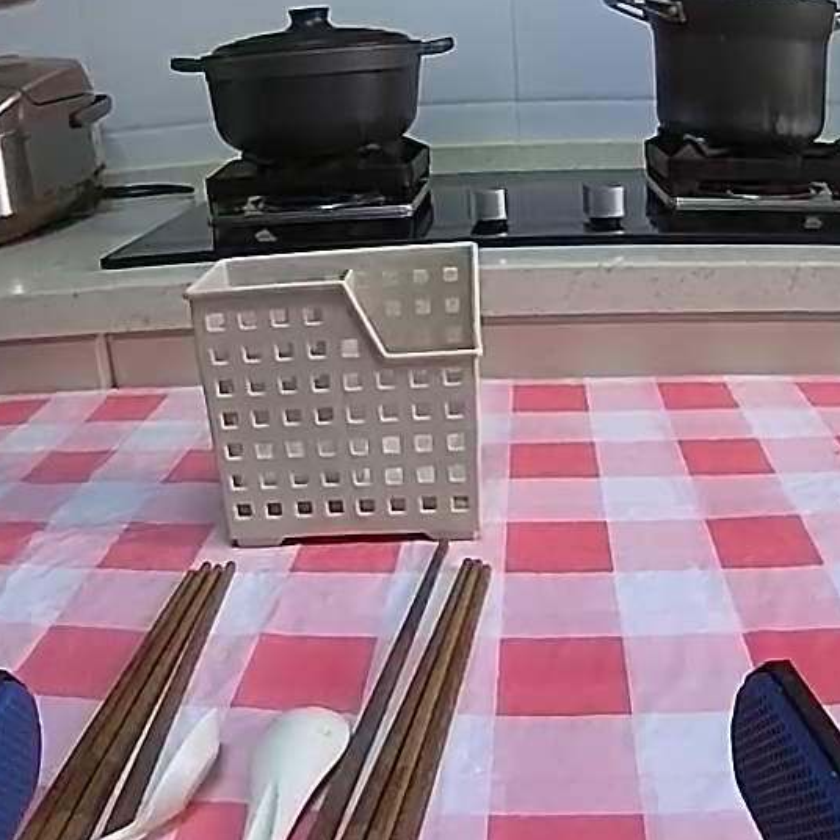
Looking at the cream perforated utensil basket and the white spoon seen at (x=300, y=746), what sits nearer the lens is the white spoon.
Measured from the camera, the black hob seen at (x=552, y=223) is 84.7 cm away.
The breadth of the cream perforated utensil basket is about 14.1 cm.
